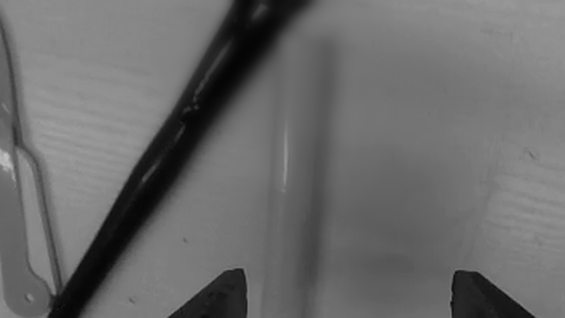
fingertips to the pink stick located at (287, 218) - 3.9 centimeters.
